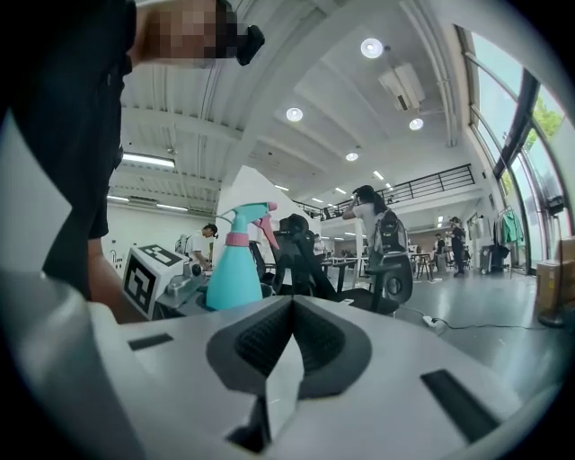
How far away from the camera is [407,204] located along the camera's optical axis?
4.247 m

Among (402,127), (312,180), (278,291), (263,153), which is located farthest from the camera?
(312,180)

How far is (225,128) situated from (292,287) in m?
2.313

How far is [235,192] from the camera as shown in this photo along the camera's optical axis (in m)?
3.448

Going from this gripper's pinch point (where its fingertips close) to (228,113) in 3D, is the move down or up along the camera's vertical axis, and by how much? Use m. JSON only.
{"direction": "up", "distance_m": 1.635}

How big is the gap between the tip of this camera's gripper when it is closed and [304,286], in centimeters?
123.3

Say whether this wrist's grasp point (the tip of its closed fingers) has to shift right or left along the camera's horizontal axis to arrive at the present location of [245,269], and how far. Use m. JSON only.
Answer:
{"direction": "left", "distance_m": 0.051}

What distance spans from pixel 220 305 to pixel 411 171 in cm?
667.1

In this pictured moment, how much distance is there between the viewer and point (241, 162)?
2169 millimetres

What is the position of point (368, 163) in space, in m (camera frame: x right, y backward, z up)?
(3.543, -5.513, 3.090)

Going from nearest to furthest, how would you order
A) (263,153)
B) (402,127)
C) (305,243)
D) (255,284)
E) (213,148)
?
(255,284) → (305,243) → (213,148) → (402,127) → (263,153)

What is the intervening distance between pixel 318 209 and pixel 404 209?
15.119 ft

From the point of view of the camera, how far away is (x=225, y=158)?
240.2 cm

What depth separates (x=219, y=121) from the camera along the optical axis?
1.530m

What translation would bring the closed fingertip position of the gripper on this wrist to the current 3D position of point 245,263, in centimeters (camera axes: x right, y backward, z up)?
(-5.2, -5.5, 0.9)

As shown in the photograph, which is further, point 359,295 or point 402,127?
point 402,127

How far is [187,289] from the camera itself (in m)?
0.138

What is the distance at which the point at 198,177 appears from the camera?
3008 millimetres

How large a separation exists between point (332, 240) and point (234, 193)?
621.1 centimetres

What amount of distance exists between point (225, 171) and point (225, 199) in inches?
29.38

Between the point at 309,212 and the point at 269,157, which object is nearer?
the point at 269,157

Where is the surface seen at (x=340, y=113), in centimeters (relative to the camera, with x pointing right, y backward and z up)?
(168.0, -385.0, 413.7)

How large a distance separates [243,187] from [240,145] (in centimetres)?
199.6

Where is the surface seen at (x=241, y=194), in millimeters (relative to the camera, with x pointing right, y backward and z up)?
(-1456, -3602, 967)

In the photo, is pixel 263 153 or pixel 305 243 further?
pixel 263 153

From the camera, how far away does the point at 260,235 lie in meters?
4.102

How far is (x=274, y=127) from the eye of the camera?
462.5cm
